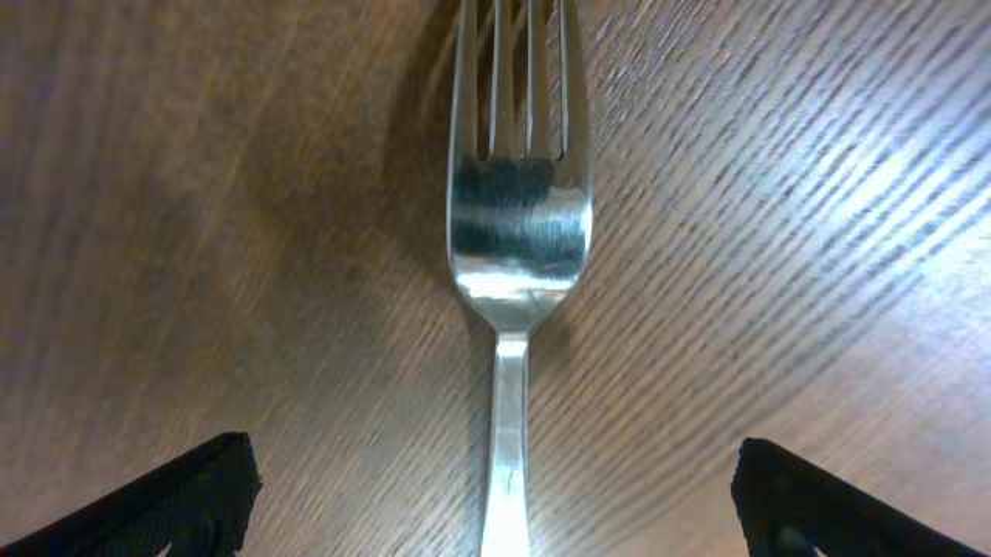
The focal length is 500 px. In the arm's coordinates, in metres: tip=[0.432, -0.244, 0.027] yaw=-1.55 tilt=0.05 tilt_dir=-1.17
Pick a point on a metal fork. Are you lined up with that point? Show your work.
Metal fork: pixel (517, 198)
Spot straight below the gripper: (485, 370)
Error right in the image ≈ 0.005 m
Error up in the image ≈ 0.047 m
Image right, in the arm's axes = (cos(yaw), sin(yaw)) = (cos(-1.55), sin(-1.55)) = (0.021, -1.000)
Image up, in the arm's axes = (-sin(yaw), cos(yaw)) = (1.000, 0.021)
Move = error right · image right + error up · image up = 0.005 · (0.021, -1.000) + 0.047 · (1.000, 0.021) = (0.047, -0.004) m
New position = tip + move = (0.432, -0.244) + (0.047, -0.004) = (0.479, -0.248) m
Distance to move = √(0.047² + (-0.004)²) = 0.047 m
Lined up (within 0.02 m)? 0.047 ≥ 0.02, so no
